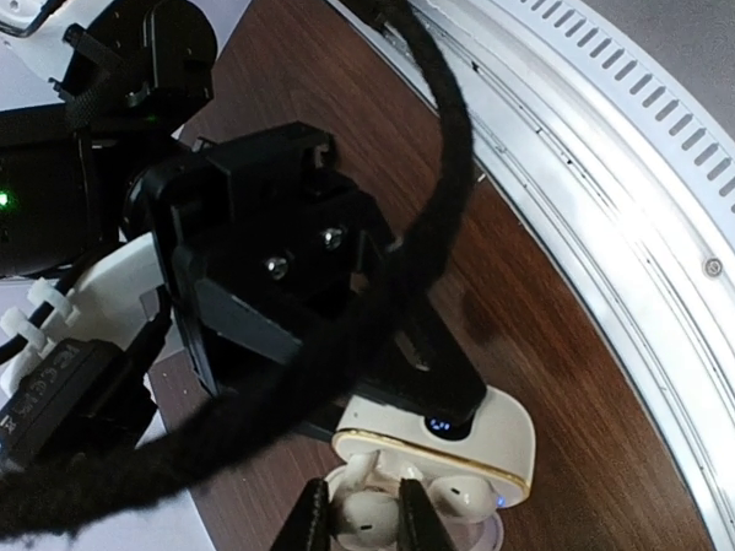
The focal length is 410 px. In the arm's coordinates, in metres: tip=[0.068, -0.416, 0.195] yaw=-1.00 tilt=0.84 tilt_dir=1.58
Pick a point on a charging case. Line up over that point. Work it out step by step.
Charging case: at (502, 435)
Spot straight below the gripper: (363, 497)
Error right in the picture: about 0.024 m
Error up in the picture: about 0.015 m
Picture right, in the arm's axes = (cos(yaw), sin(yaw)) = (cos(-1.00), sin(-1.00)) = (0.540, -0.841)
Picture up, in the arm's axes = (-sin(yaw), cos(yaw)) = (0.841, 0.540)
Move = error right * picture right + error up * picture up = 0.024 * (0.540, -0.841) + 0.015 * (0.841, 0.540) = (0.026, -0.012) m
Target = tip + move = (0.068, -0.416) + (0.026, -0.012) = (0.094, -0.428) m
Length of the move = sqrt(0.026^2 + (-0.012)^2) = 0.029 m
Lined up to begin with (within 0.02 m)? 0.029 >= 0.02, so no
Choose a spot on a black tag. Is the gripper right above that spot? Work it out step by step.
Black tag: at (33, 408)
Spot straight below the gripper: (363, 497)
Error right in the picture: about -0.051 m
Error up in the picture: about 0.021 m
Picture right, in the arm's axes = (cos(yaw), sin(yaw)) = (cos(-1.00), sin(-1.00)) = (0.540, -0.841)
Picture up, in the arm's axes = (-sin(yaw), cos(yaw)) = (0.841, 0.540)
Move = error right * picture right + error up * picture up = -0.051 * (0.540, -0.841) + 0.021 * (0.841, 0.540) = (-0.010, 0.054) m
Target = tip + move = (0.068, -0.416) + (-0.010, 0.054) = (0.058, -0.362) m
Length of the move = sqrt((-0.010)^2 + 0.054^2) = 0.055 m
Lined up (within 0.02 m)? 0.055 >= 0.02, so no
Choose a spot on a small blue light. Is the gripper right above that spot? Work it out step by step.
Small blue light: at (437, 426)
Spot straight below the gripper: (363, 497)
Error right in the picture: about 0.010 m
Error up in the picture: about 0.017 m
Picture right, in the arm's axes = (cos(yaw), sin(yaw)) = (cos(-1.00), sin(-1.00)) = (0.540, -0.841)
Picture up, in the arm's axes = (-sin(yaw), cos(yaw)) = (0.841, 0.540)
Move = error right * picture right + error up * picture up = 0.010 * (0.540, -0.841) + 0.017 * (0.841, 0.540) = (0.020, 0.001) m
Target = tip + move = (0.068, -0.416) + (0.020, 0.001) = (0.088, -0.415) m
Length of the move = sqrt(0.020^2 + 0.001^2) = 0.02002 m
Lined up (within 0.02 m)? 0.02002 >= 0.02, so no
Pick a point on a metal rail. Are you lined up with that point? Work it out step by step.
Metal rail: at (643, 222)
Spot straight below the gripper: (363, 497)
Error right in the picture: about 0.044 m
Error up in the picture: about 0.086 m
Picture right, in the arm's axes = (cos(yaw), sin(yaw)) = (cos(-1.00), sin(-1.00)) = (0.540, -0.841)
Picture up, in the arm's axes = (-sin(yaw), cos(yaw)) = (0.841, 0.540)
Move = error right * picture right + error up * picture up = 0.044 * (0.540, -0.841) + 0.086 * (0.841, 0.540) = (0.096, 0.009) m
Target = tip + move = (0.068, -0.416) + (0.096, 0.009) = (0.164, -0.407) m
Length of the move = sqrt(0.096^2 + 0.009^2) = 0.096 m
Lined up (within 0.02 m)? 0.096 >= 0.02, so no
